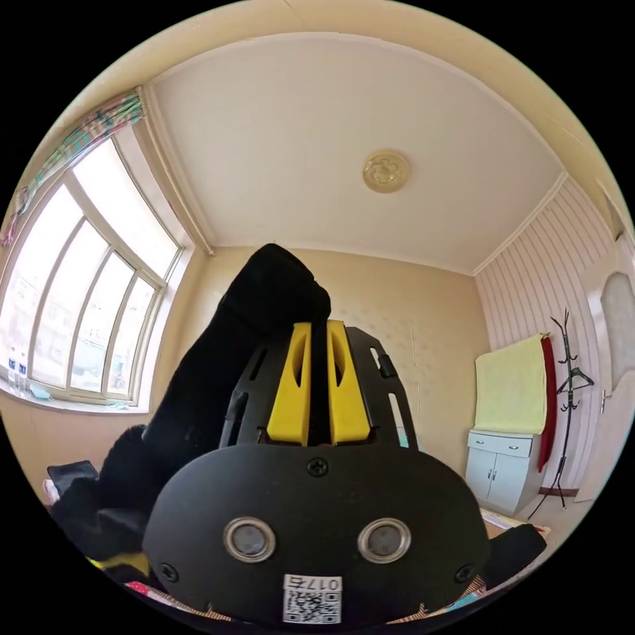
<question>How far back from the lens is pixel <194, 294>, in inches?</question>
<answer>71</answer>
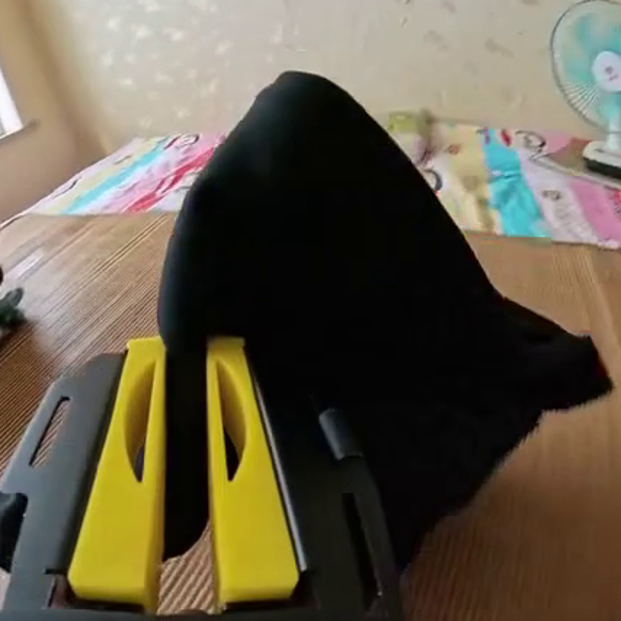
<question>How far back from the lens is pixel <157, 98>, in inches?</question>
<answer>57</answer>
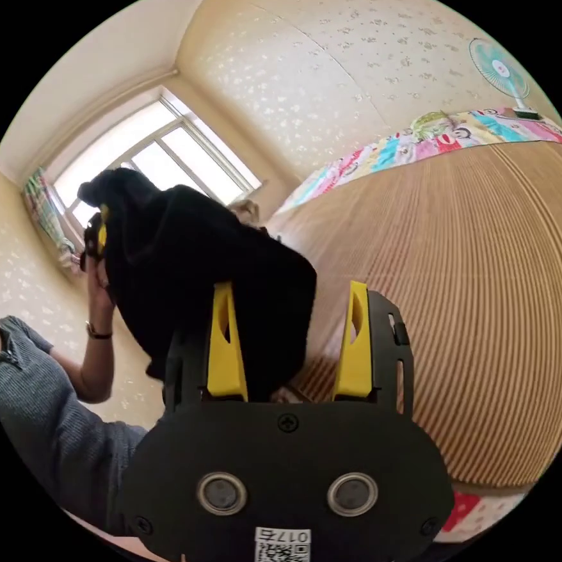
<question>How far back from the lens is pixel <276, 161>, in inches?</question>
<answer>63</answer>
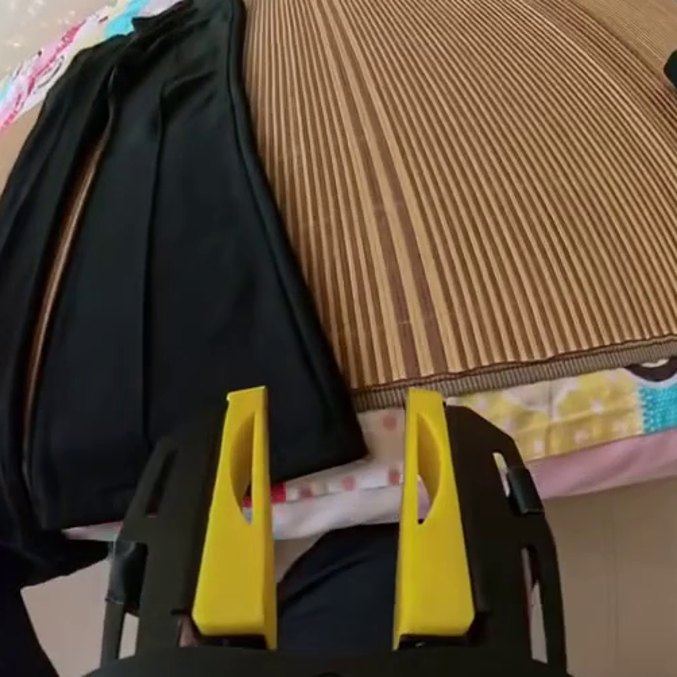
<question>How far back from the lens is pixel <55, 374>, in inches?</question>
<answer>9</answer>
